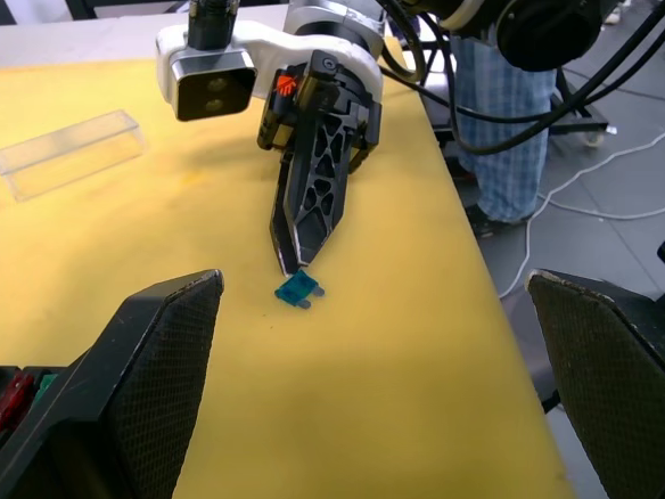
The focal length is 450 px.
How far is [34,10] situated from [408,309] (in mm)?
1290

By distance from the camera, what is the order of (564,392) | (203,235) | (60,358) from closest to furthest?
1. (564,392)
2. (60,358)
3. (203,235)

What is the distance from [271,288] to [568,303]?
6.07 inches

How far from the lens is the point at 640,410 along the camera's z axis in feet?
0.217

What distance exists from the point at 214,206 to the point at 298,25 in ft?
0.389

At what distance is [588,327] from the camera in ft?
0.261

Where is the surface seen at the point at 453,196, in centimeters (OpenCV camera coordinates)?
(7.3, -3.2, 27.0)

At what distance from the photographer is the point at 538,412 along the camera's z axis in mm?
167

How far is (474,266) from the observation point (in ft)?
0.742

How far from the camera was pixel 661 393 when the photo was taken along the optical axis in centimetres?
6.2

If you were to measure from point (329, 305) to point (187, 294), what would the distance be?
0.130m

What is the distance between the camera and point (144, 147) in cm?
33.7

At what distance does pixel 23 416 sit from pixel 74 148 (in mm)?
242

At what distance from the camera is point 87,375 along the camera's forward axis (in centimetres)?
6.1

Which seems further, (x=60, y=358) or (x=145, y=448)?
(x=60, y=358)

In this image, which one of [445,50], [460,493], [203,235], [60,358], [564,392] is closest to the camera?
[564,392]

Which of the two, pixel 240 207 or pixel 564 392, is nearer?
pixel 564 392

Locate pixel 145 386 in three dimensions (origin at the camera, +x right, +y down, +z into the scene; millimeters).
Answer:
(-27, 20, 65)

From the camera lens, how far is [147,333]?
0.223 ft

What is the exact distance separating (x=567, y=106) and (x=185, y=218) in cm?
23.9

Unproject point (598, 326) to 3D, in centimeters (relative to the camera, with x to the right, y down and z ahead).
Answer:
(4.6, 1.3, 7.7)

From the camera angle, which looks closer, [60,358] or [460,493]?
[460,493]

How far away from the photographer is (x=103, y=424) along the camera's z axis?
0.055 metres
